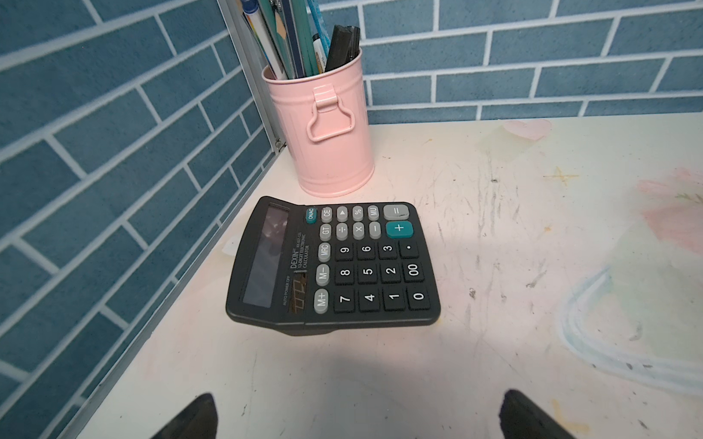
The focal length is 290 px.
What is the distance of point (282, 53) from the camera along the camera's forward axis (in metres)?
0.258

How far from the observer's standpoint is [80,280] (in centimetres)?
26.2

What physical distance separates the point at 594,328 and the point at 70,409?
41.6cm

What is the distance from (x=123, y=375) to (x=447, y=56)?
42.1 cm

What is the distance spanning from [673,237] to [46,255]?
1.627ft

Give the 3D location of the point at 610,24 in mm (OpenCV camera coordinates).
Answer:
(263, -184, 294)

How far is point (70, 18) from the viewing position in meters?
0.251

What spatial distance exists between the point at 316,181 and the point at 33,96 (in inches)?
8.98

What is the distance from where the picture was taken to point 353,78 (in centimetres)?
26.3

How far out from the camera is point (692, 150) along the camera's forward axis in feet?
0.901

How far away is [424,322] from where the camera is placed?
0.189 m

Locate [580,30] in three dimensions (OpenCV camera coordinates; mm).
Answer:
(239, -183, 302)

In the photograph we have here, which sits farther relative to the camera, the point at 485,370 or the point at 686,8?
the point at 686,8

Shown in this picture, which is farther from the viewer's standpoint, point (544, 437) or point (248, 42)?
point (248, 42)

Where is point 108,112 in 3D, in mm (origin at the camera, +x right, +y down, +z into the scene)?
(-225, -93, 279)

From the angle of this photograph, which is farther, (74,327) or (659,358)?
(74,327)

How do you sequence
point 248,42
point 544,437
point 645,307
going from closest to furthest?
1. point 544,437
2. point 645,307
3. point 248,42

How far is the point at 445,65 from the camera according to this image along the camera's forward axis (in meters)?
0.349

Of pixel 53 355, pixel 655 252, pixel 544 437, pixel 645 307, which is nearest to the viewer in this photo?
pixel 544 437

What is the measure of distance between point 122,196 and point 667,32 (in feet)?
1.850

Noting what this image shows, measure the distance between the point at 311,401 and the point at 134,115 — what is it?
30.7 centimetres

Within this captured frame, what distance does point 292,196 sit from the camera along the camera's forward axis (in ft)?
1.121

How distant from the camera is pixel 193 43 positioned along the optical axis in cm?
35.3
